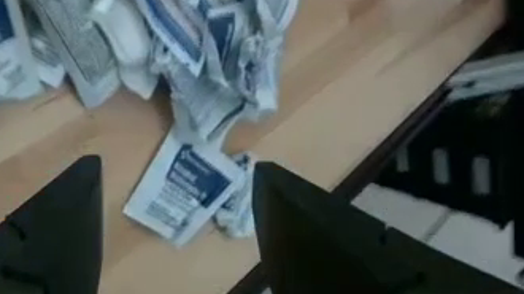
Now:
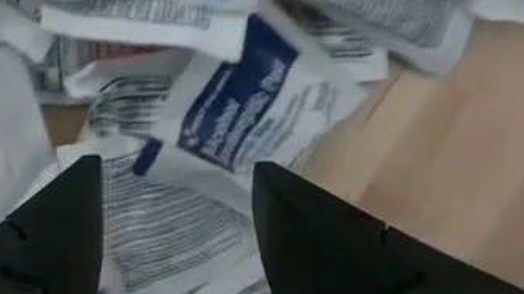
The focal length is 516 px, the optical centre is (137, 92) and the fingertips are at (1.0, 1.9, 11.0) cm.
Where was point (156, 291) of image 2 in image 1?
out of view
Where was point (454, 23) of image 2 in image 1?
[109, 77]
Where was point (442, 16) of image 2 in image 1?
[104, 67]
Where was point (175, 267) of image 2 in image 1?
out of view
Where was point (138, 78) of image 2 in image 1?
out of view
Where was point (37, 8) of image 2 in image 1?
out of view
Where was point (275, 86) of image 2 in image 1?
out of view
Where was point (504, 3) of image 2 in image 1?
[139, 83]
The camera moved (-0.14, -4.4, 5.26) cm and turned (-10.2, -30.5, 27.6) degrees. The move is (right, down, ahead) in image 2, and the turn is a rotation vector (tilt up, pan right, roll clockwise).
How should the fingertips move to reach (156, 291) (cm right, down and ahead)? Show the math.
In image 1: out of view, so can't triangulate
Depth ≈ 13.5 cm
Right of the camera = (x − centre x) × depth ÷ focal length = (156 − 137) × 13.5 ÷ 516 = 0.5 cm
Down from the camera = (y − centre y) × depth ÷ focal length = (291 − 92) × 13.5 ÷ 516 = 5.2 cm
From the fingertips = (right, down, depth) − fingertips = (0.5, 5.2, 13.5) − (1.0, 1.9, 11.0) = (-0.5, 3.3, 2.5) cm
Would closing now pinch that exact spot? no
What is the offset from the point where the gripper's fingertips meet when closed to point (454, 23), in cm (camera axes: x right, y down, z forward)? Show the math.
In image 1: (109, 77)
Lens distortion: small
With the camera's turn undone = (109, 77) rotated by (10.2, 30.5, -27.6) degrees = (366, -78)
Parallax in y = -78 − 23 = -101 px
Pixels from centre = -78 − 92 = -170 px
Depth = (focal length × move down − pixels from centre × move ahead) ÷ parallax = (516 × (-4.4) − (-170) × 5.26) ÷ (-101) = (-2270.4 − (-894.2)) ÷ (-101) = -1376.2 ÷ (-101) = 13.6 cm
Right of the camera = (x − centre x) × depth ÷ focal length = (454 − 137) × 13.6 ÷ 516 = 8.4 cm
Down from the camera = (y − centre y) × depth ÷ focal length = (23 − 92) × 13.6 ÷ 516 = -1.8 cm
From the fingertips = (right, down, depth) − fingertips = (8.4, -1.8, 13.6) − (1.0, 1.9, 11.0) = (7.4, -3.7, 2.6) cm
Would closing now pinch that exact spot? no
